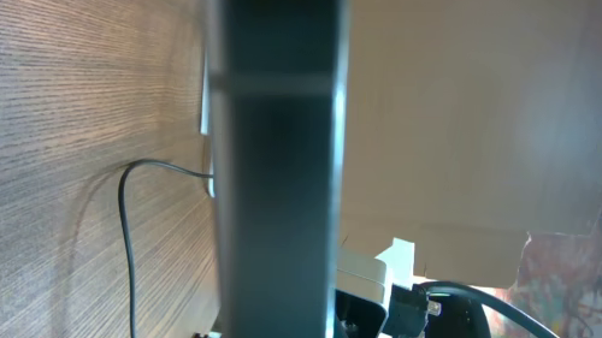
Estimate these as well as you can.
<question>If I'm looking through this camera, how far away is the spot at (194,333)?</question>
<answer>57.0 cm.</answer>
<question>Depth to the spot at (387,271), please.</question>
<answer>15.8 cm.</answer>
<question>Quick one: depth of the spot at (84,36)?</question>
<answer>23.3 cm.</answer>
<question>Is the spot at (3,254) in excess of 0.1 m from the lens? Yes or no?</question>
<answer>Yes.</answer>
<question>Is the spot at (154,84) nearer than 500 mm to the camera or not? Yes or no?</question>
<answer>Yes.</answer>
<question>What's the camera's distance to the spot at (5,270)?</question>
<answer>19.5 cm.</answer>
